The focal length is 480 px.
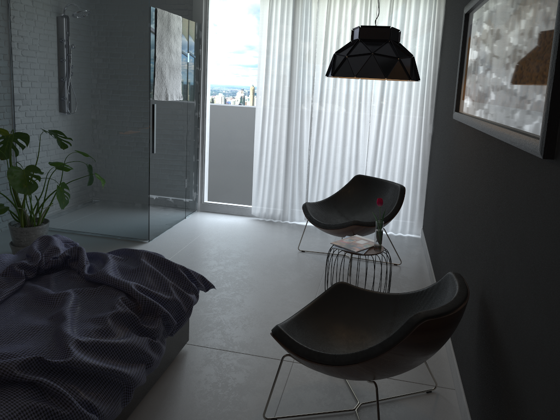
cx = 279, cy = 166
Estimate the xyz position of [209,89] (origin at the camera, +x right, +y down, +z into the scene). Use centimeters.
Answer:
(-80, -87, 542)

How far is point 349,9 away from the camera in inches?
192

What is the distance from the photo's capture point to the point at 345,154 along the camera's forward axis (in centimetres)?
509

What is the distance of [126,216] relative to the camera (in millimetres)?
4476

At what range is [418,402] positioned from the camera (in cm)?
237

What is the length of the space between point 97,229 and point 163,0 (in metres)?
2.62

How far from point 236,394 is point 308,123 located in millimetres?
3205

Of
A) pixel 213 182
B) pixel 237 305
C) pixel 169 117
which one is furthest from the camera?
pixel 213 182

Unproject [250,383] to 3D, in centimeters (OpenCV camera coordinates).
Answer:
(-15, 110, 246)

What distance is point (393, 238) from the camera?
4.98 metres

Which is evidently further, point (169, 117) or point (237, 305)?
point (169, 117)

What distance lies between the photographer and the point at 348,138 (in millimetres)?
5082

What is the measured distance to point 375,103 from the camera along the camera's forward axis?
4948mm

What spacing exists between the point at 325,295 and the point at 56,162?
2.85m

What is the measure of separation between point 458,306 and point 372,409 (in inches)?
30.3

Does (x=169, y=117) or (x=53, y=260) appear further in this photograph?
(x=169, y=117)

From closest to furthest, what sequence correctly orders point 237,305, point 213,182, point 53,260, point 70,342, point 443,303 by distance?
point 70,342
point 443,303
point 53,260
point 237,305
point 213,182

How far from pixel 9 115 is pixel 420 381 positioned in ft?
13.6

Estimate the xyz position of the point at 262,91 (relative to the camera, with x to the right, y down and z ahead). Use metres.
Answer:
(-0.19, -0.82, 5.20)

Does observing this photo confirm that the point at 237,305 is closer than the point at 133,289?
No

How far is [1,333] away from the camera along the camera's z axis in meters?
1.84

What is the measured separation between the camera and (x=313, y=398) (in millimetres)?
2363

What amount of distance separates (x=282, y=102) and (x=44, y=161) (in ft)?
7.92
